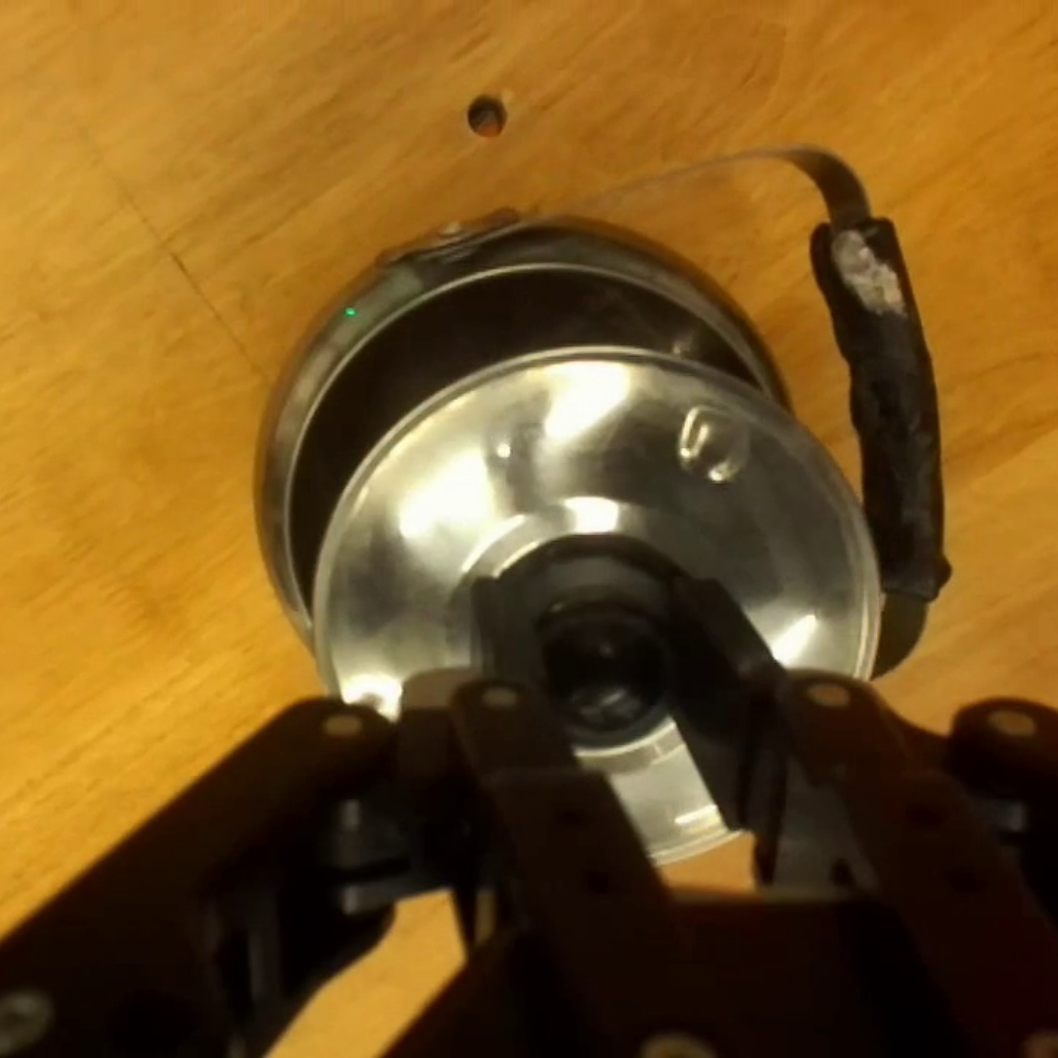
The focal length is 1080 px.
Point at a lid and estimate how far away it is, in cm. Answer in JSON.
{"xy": [595, 438], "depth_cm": 17.6}
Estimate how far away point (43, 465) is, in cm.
27.5
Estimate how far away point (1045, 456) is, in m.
0.274
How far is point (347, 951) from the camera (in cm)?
11.9
